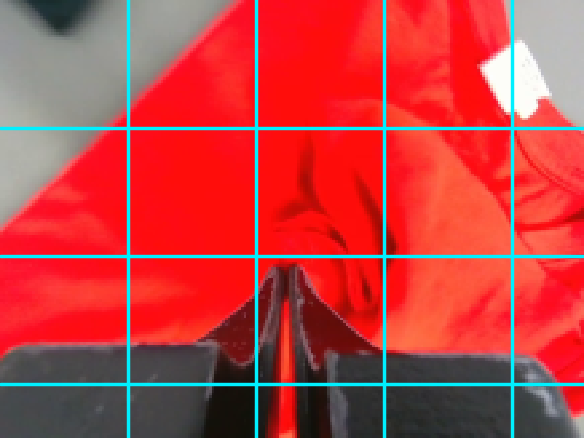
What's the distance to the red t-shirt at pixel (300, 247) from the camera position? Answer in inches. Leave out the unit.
7.0
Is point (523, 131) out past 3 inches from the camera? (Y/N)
Y
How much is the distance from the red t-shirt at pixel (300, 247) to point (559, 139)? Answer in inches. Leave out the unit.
5.6
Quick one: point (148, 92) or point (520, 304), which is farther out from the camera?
point (520, 304)
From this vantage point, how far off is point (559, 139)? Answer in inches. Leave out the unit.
7.3
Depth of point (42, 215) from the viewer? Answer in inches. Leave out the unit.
6.7
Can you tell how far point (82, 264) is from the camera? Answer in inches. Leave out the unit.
7.0
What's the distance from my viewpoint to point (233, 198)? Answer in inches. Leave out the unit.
6.9
